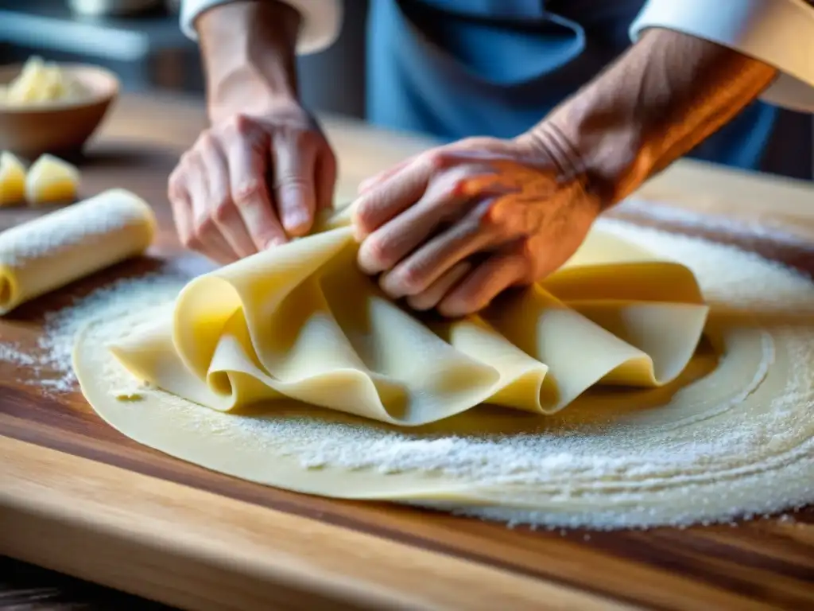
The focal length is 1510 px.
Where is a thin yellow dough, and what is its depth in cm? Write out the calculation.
Pixel: (404, 352)
Opposite edges: (110, 348), (701, 328)
Size in the image = √((701 − 110)² + (348 − 328)²) = 591 px
Real size ≈ 26.0 cm
Distance from the camera = focal length × real size ÷ size in the image = 1510 × 26.0 ÷ 591 = 66.4 cm
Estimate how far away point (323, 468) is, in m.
0.601
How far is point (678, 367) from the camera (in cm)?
68.0
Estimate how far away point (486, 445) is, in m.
0.617
